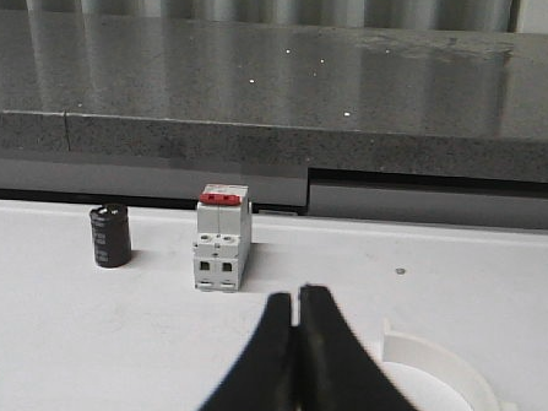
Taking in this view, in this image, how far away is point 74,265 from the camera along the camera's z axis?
0.51 meters

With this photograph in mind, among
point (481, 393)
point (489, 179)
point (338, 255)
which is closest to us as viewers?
point (481, 393)

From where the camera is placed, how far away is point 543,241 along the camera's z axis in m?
0.56

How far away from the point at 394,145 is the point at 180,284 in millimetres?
224

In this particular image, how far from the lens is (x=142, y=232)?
56.7 centimetres

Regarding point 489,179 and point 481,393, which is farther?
point 489,179

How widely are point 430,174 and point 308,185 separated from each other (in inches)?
4.63

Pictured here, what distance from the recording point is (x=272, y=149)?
559mm

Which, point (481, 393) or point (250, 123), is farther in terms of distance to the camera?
point (250, 123)

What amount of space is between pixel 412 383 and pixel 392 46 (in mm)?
632

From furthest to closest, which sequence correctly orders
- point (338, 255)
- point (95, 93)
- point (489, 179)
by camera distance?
1. point (95, 93)
2. point (489, 179)
3. point (338, 255)

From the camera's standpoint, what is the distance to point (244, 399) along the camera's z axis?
7.8 centimetres

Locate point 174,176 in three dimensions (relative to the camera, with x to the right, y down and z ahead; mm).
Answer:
(-98, -29, 598)

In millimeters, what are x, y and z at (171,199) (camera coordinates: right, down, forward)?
(-104, -6, 613)

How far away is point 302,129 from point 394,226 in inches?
5.21

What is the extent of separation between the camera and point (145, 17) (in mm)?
1062

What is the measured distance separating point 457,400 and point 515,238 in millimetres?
232

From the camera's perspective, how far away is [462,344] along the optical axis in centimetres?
42.9

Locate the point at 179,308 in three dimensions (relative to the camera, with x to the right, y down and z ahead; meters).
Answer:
(-0.071, 0.077, 0.462)

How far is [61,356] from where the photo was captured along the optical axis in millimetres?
413

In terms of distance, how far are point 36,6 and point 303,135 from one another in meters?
0.76

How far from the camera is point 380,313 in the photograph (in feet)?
1.51

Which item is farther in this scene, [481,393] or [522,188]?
[522,188]
